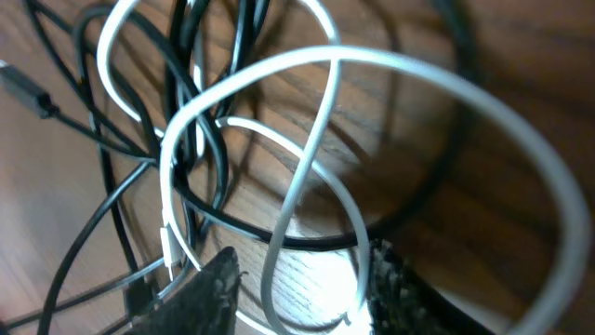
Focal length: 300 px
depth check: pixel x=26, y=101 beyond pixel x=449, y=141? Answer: yes
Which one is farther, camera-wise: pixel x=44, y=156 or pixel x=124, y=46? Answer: pixel x=44, y=156
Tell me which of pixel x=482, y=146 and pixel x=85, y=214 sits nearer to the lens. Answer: pixel x=482, y=146
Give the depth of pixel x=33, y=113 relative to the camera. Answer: 8.8 inches
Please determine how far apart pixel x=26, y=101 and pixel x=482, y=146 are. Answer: 7.9 inches
